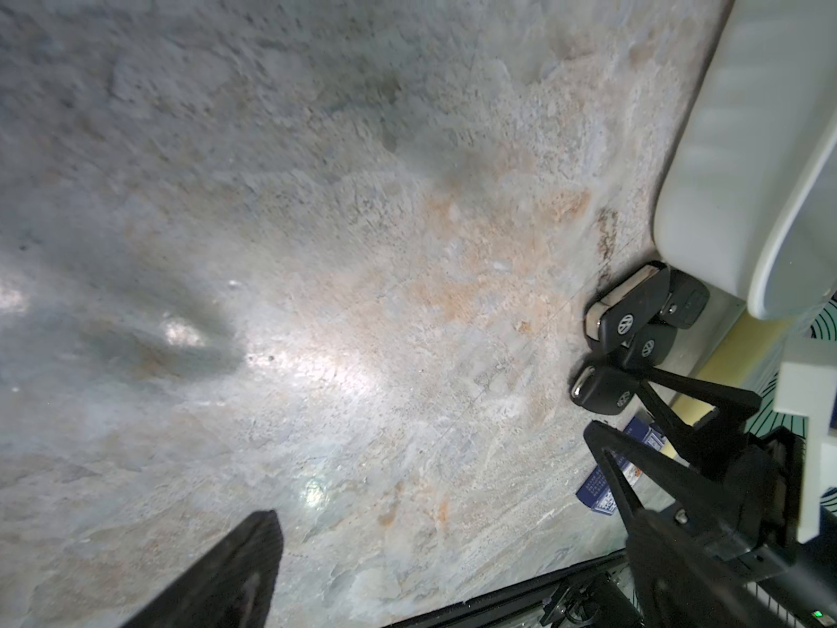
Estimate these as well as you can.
Input: Is the gripper's horizontal pixel coordinate smaller or larger than the small black chrome-rimmed car key located at (618, 315)'s, when x is measured from the right edge of the camera image?
Output: larger
Input: Which image half, right or left, should the arm drop a lid in so it shares a side with the part of the white rounded plastic storage box located at (834, 83)?
Output: right
Input: Placing a thin print of this photo face down on a lightbox and looking down through the paper, which side would the small black chrome-rimmed car key located at (618, 315) appear on: right or left?
Output: left
